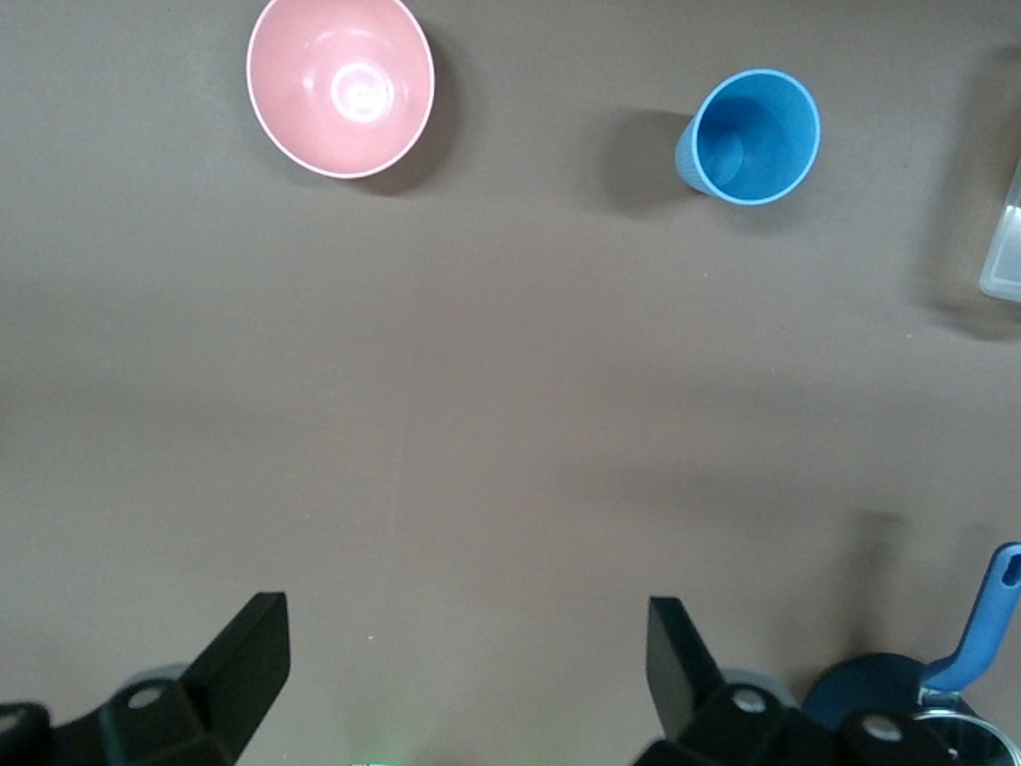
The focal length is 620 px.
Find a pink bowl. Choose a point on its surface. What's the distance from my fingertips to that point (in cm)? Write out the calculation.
Where the fingertips would meet: at (473, 610), depth ≈ 16.4 cm
Pink bowl: at (342, 78), depth ≈ 47.8 cm
Forward = object depth − fingertip depth = 47.8 − 16.4 = 31.4 cm
Right of the fingertips ≈ -12.3 cm
Down from the fingertips ≈ -29.9 cm
Straight-line distance = √(forward² + right² + down²) = √(31.4² + (-12.3)² + (-29.9)²) = 45.1 cm
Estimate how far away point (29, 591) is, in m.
0.613
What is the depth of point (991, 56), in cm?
47.7
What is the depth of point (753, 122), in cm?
45.7
